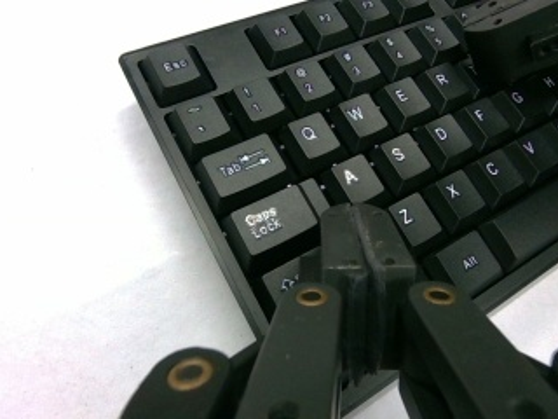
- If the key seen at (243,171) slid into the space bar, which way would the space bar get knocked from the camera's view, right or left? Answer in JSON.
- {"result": "right"}
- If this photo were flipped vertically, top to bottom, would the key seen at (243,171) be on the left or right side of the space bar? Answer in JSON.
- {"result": "left"}
